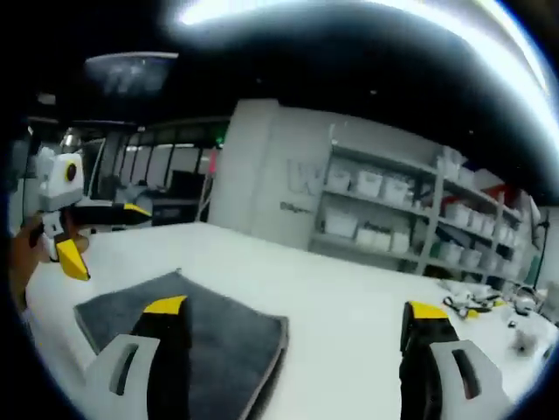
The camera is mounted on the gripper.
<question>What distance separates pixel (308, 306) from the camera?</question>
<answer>46.8cm</answer>
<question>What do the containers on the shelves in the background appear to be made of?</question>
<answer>The containers appear to be made of plastic.</answer>
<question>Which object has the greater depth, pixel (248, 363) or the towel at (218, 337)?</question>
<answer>the towel at (218, 337)</answer>
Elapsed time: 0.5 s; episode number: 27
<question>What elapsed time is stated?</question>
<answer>The stated elapsed time is 0.5 s.</answer>
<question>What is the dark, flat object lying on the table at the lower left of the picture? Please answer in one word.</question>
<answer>Towel</answer>
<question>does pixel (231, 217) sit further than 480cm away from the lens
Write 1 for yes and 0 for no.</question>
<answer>0</answer>
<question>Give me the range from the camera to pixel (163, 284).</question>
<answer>35.8cm</answer>
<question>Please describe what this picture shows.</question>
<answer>The picture shows a wide-angle view of a white table with a dark grey cloth on it, yellow-tipped gripper fingers in the foreground, another robotic gripper at the left, and shelves of white containers against the far wall.</answer>
